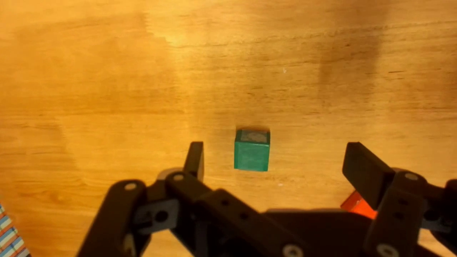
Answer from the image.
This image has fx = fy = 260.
The small green cube-like block — depth? Answer: Looks like 248mm.
How wide is the small green cube-like block from the gripper's point of view? Answer: Maybe 33mm.
